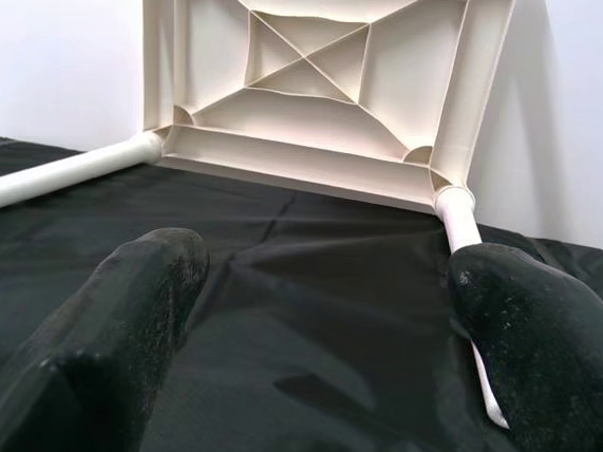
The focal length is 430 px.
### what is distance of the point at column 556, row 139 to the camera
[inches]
About 22.7in from the camera.

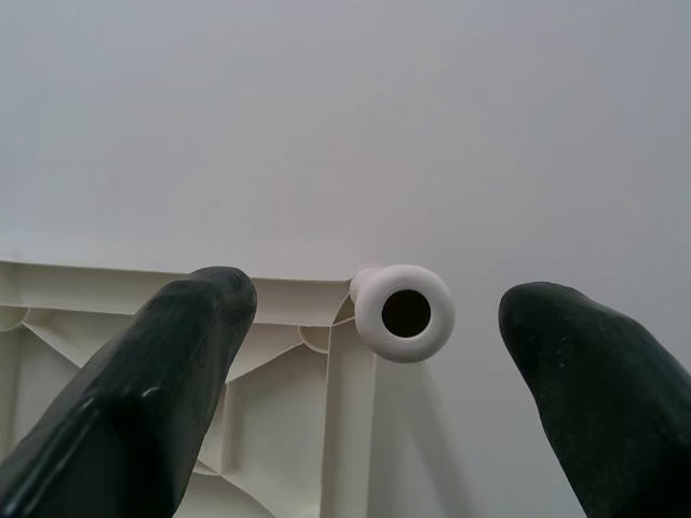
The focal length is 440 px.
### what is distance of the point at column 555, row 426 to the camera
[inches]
About 3.1in from the camera.

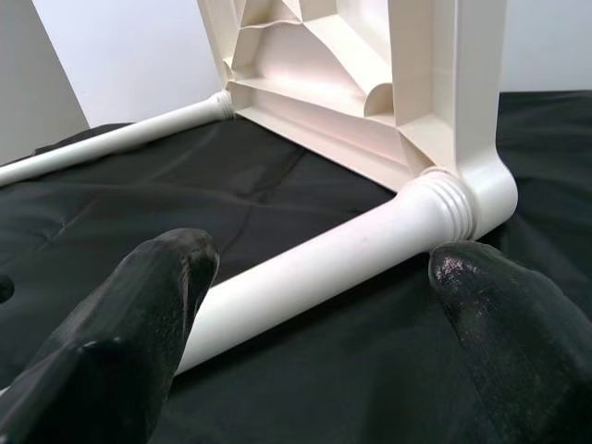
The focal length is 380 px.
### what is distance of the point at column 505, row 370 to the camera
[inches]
About 2.8in from the camera.

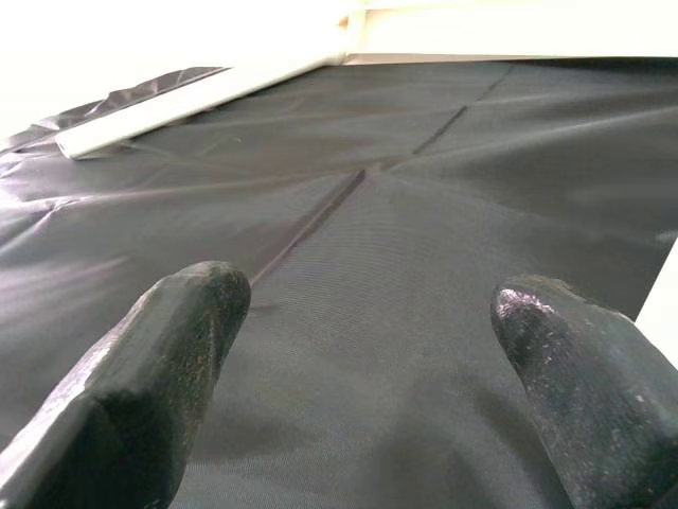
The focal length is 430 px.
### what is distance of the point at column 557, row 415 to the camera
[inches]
About 2.9in from the camera.

